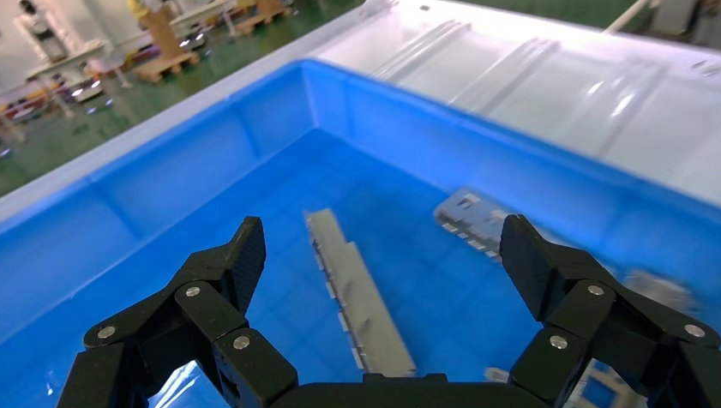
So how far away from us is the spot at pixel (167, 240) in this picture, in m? 0.305 m.
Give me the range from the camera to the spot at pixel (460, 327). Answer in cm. 22.7 cm.
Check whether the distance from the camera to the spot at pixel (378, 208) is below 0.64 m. Yes.
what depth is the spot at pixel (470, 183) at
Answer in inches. 11.3 in.
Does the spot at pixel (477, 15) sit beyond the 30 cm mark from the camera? Yes.
